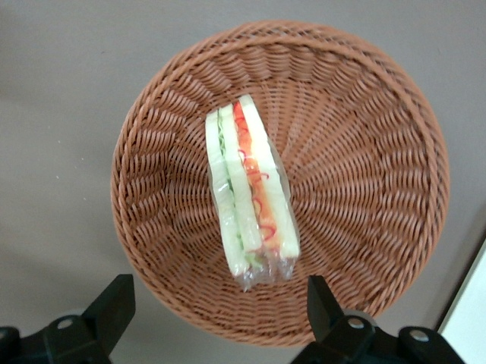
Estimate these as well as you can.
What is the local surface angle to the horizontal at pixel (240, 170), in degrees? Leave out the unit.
43
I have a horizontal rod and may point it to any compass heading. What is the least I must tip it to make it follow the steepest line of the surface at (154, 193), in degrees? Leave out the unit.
61
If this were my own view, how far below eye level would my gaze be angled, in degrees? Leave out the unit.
78
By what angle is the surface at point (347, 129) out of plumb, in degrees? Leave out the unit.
79
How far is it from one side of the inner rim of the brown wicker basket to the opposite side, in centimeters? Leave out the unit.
26.9
